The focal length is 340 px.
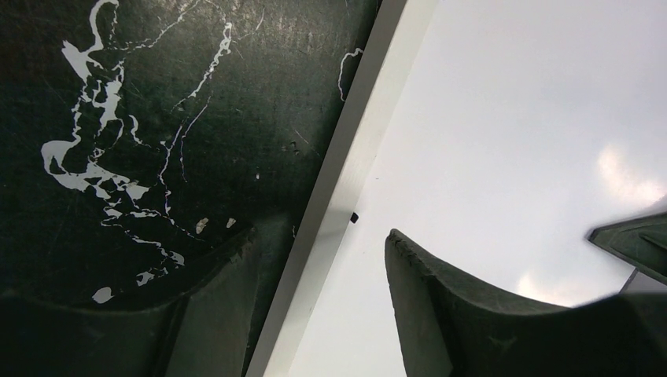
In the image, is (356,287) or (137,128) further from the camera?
(356,287)

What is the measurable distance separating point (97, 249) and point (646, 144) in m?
0.39

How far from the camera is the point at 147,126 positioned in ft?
0.36

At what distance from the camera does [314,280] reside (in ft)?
0.54

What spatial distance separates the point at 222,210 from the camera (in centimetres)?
13.7

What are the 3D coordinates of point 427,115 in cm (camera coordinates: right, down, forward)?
(4.9, -3.7, 16.7)

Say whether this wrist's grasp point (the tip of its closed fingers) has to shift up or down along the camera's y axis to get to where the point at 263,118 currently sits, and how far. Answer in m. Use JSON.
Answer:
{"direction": "up", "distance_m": 0.045}

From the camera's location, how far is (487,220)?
0.740 ft

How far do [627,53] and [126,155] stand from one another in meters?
0.30

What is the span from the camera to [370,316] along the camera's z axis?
211 mm

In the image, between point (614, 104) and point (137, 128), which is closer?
point (137, 128)

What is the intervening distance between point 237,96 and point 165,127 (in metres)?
0.03

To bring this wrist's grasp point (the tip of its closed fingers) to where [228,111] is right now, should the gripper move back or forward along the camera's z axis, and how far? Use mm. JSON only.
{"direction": "back", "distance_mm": 27}

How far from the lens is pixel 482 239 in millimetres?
232

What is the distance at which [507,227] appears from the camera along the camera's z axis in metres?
0.24

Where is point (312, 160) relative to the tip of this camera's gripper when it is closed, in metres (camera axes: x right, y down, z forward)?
(-0.004, -0.031, 0.000)

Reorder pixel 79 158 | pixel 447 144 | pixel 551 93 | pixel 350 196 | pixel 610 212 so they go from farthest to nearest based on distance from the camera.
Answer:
pixel 610 212, pixel 551 93, pixel 447 144, pixel 350 196, pixel 79 158

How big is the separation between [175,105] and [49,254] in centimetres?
6.4

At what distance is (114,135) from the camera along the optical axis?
0.11 metres

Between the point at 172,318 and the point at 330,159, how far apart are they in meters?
0.10

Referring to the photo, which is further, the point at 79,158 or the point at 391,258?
the point at 391,258

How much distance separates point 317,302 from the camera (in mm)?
183

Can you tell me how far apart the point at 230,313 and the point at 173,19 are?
9.1cm

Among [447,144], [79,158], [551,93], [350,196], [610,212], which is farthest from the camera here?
[610,212]

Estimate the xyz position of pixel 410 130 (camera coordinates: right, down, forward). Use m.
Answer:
(0.041, -0.030, 0.166)

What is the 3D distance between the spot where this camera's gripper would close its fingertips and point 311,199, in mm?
16

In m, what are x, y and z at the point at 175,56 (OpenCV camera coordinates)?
(-0.048, -0.043, 0.106)
